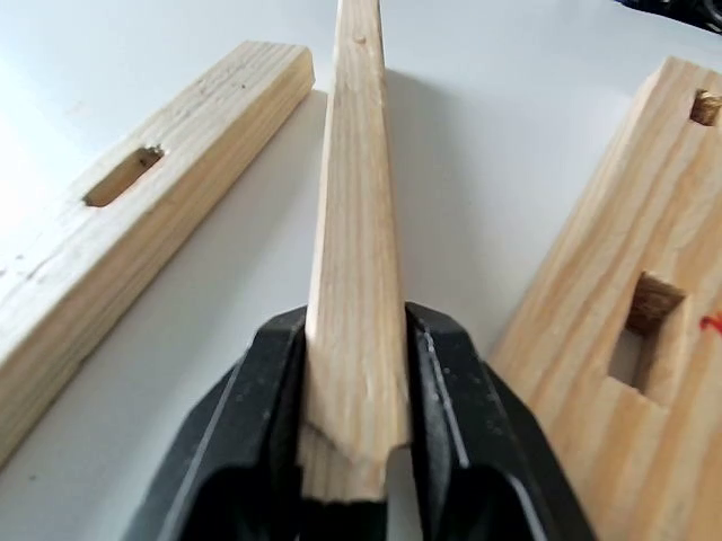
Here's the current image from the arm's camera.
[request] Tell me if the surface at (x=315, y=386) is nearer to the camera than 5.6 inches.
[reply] yes
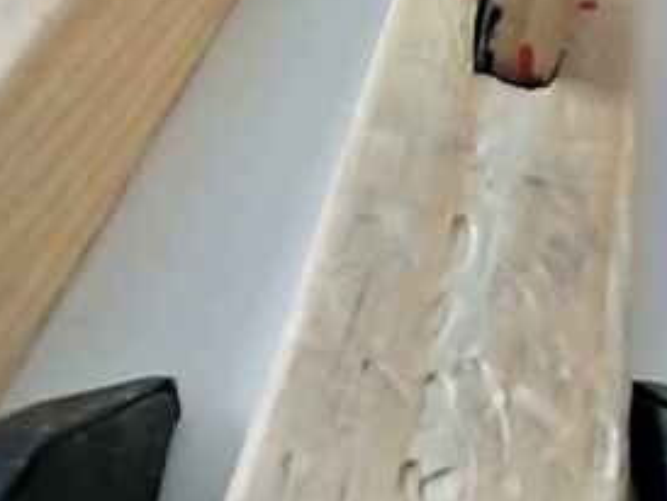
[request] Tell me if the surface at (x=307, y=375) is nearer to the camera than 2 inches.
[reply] no
